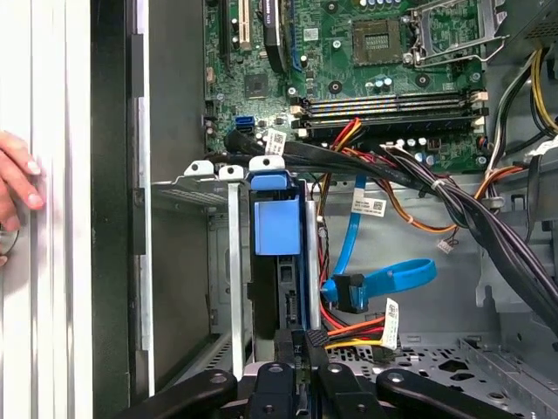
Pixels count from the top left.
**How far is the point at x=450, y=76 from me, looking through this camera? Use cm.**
It's roughly 29.5 cm from the lens.

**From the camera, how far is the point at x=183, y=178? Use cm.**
The depth is 17.5 cm.

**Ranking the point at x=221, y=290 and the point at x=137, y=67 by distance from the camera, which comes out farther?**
The point at x=221, y=290 lies farther out.

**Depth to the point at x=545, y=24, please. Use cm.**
Somewhere near 24.5 cm.

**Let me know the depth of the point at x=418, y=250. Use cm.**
Approximately 30.7 cm.

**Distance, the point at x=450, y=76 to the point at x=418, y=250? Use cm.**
Around 15.3 cm, point to point.

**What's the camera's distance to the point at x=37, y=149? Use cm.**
I'd say 36.3 cm.

